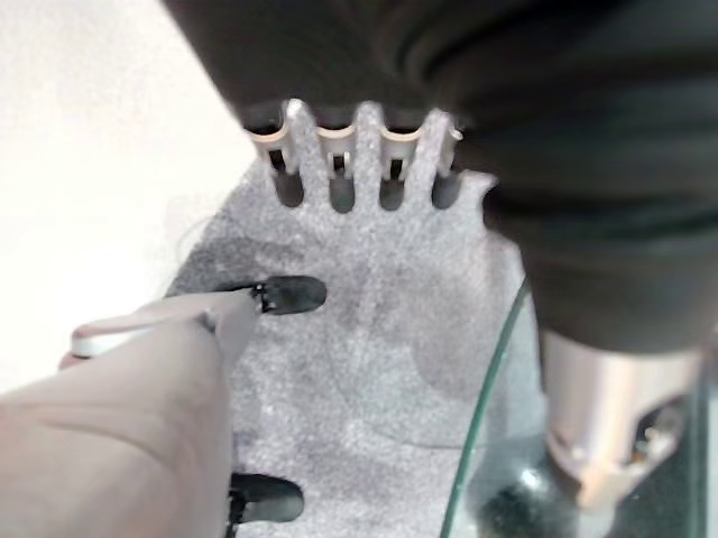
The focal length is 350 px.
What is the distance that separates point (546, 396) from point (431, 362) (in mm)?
614

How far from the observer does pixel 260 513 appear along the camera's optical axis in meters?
0.60

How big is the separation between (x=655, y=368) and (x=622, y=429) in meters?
0.02

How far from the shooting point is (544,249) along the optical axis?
0.217 ft

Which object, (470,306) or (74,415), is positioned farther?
(470,306)

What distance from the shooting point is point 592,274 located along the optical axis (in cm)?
6.6

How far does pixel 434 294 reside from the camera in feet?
2.31

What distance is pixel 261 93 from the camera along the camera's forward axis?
0.06 meters

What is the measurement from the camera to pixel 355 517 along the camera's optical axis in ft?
2.21

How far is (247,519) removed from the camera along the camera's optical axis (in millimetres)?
585

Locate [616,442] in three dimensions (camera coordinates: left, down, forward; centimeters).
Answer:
(-6.9, 4.2, 9.8)

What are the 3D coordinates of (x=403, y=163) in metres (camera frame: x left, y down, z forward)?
(-0.021, -0.071, 0.199)

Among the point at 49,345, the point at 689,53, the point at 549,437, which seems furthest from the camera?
the point at 49,345

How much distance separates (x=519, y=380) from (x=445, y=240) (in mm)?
439

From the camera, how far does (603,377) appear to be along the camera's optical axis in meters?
0.09

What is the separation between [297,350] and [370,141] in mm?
414

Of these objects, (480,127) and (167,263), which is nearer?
(480,127)

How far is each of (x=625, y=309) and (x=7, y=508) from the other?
0.16 meters

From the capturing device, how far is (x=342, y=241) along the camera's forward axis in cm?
65.8

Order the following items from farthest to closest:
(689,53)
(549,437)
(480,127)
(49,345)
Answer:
(49,345), (549,437), (480,127), (689,53)

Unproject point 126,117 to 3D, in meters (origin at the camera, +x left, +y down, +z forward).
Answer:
(0.404, -0.290, 0.595)

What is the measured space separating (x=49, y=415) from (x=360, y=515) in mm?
675

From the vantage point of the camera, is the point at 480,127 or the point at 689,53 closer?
the point at 689,53
